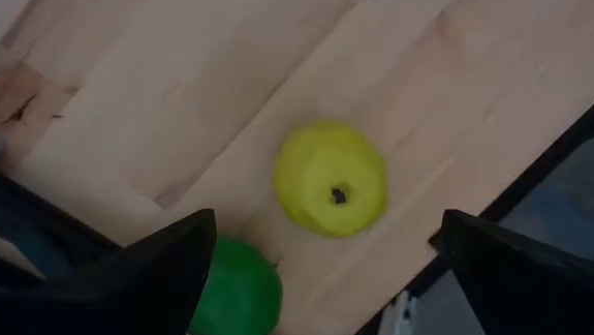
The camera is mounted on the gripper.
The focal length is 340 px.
Question: I'd like the distance from the camera to point (519, 259). Give it in inches. Number only.
Answer: 2.9

Question: Which is nearer to us in this shot, point (329, 6) or the yellow apple at (331, 178)?
Answer: yellow apple at (331, 178)

Question: Looking at this photo, what's the depth of point (291, 50)? Give it in inches. Number only.
Answer: 8.8

Question: How much distance lies between the yellow apple at (331, 178) and point (329, 6), point to point? Give it in inches. Number only.
Answer: 4.5

